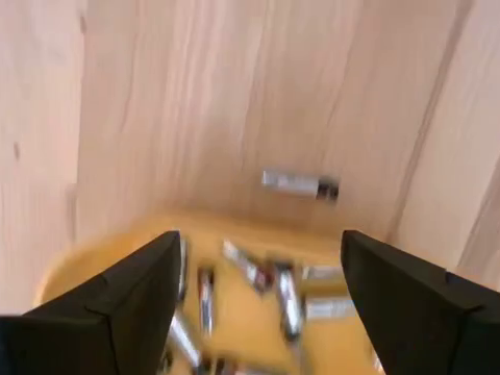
Question: In gripper-forward terms, how far away is the silver battery at pixel [256, 274] from the tips in inches? No need to be exact.
Answer: roughly 3 inches

Question: From the tips of the fingers, how far forward along the approach axis is the silvery battery at pixel [205, 272] in inches? No need to be exact.
Answer: roughly 3 inches

Question: Which way is the silvery battery at pixel [205, 272] from the fingertips, left or right, and how far in inches? No need to be exact.
Answer: 1 inch left

